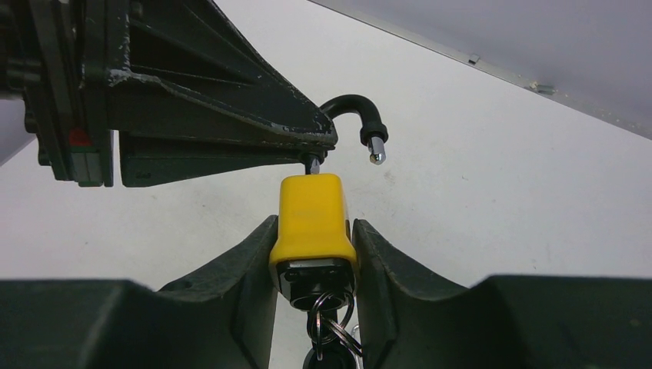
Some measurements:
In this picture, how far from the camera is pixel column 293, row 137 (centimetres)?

Somewhere near 12.3 cm.

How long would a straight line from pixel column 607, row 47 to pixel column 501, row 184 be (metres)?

Estimated: 0.243 m.

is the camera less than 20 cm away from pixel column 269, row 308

Yes.

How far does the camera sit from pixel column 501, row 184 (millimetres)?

Somewhere near 451 mm.

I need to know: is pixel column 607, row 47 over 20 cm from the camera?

Yes.

